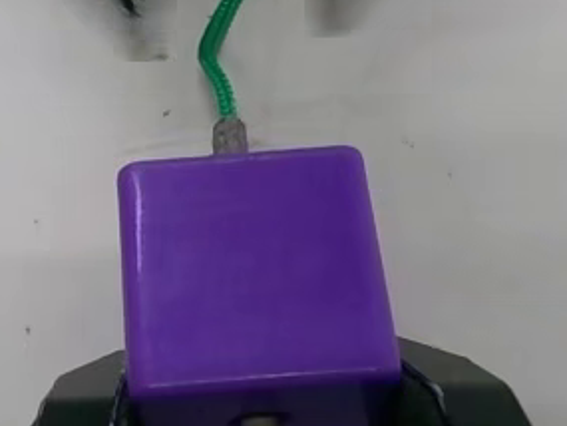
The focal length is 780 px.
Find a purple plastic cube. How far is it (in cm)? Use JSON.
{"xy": [255, 297], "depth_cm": 8.2}
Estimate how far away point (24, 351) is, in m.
0.109
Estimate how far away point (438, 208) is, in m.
0.117
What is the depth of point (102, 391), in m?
0.081
